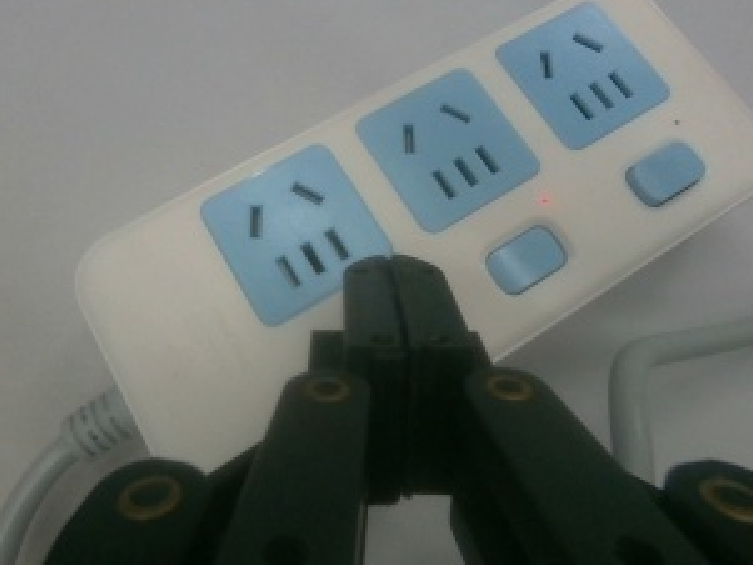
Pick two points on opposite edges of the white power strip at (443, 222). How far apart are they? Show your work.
True span ≈ 16.5 cm
Endpoints: (121, 387), (723, 80)
Span in the image = √((723 − 121)² + (387 − 80)²) = 676 px
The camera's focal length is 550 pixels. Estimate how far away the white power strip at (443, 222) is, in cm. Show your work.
Depth = focal length × true span / span in the image = 550 × 16.5 / 676 = 13.4 cm
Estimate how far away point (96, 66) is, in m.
0.169
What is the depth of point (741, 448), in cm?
14.3
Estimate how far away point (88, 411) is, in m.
0.122
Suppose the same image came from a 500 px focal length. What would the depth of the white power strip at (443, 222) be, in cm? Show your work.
Depth = focal length × true span / span in the image = 500 × 16.5 / 676 = 12.2 cm
